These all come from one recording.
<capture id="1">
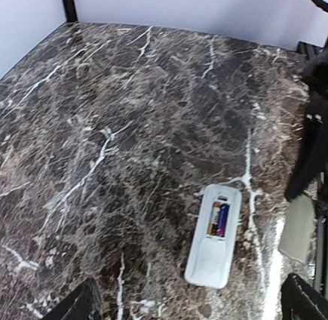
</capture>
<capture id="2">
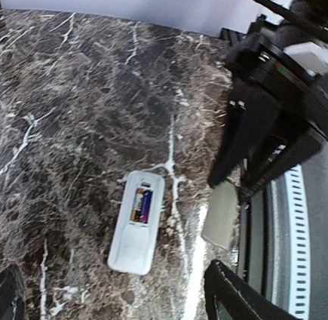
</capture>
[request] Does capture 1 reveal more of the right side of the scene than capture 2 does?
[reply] no
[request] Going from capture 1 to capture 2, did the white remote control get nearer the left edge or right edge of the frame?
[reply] left edge
